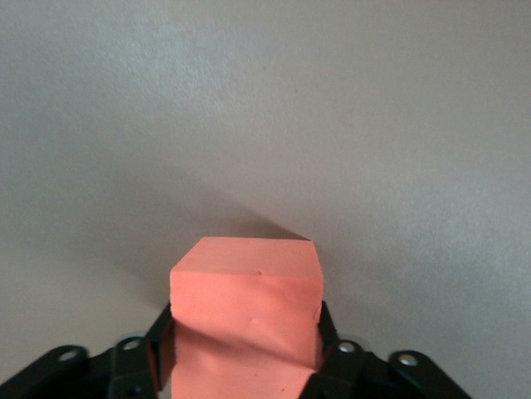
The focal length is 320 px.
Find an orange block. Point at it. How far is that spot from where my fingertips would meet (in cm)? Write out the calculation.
Where the fingertips would meet: at (247, 324), depth ~ 16.4 cm
Orange block: at (246, 295), depth ~ 13.1 cm
Ahead = object depth - fingertip depth = 13.1 - 16.4 = -3.3 cm
Right of the fingertips ~ 0.1 cm
Down from the fingertips ~ -2.5 cm
Distance = sqrt(ahead**2 + right**2 + down**2) = sqrt((-3.3)**2 + 0.1**2 + (-2.5)**2) = 4.1 cm
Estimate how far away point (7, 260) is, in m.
0.195
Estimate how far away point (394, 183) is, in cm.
17.7
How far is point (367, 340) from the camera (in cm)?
19.2
